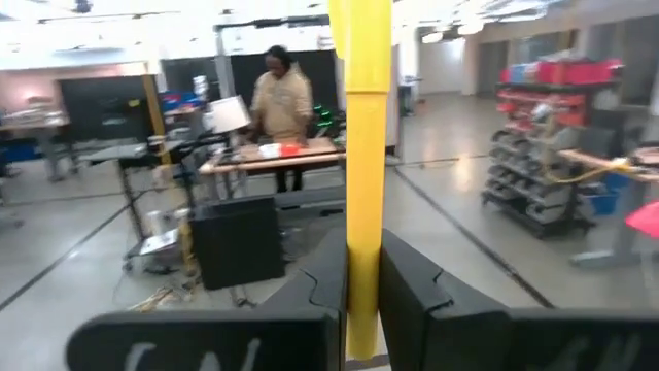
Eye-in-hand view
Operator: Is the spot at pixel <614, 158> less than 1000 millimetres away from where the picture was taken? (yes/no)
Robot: No.
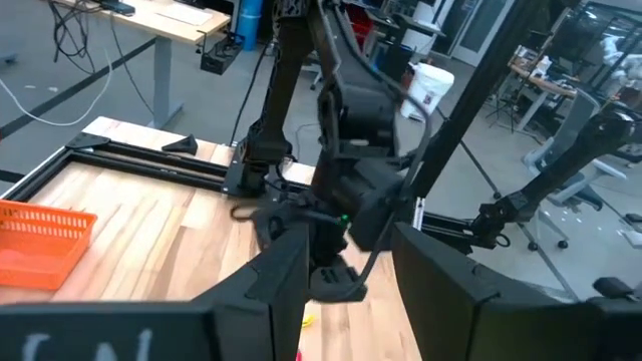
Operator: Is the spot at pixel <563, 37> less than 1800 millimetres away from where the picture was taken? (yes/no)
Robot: No.
